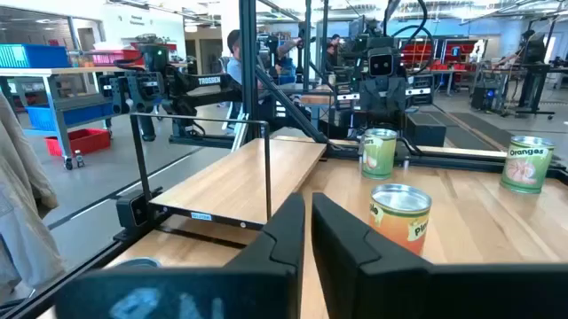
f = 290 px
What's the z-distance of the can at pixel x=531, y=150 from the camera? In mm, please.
541 millimetres

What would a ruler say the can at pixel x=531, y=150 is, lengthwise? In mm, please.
111 millimetres

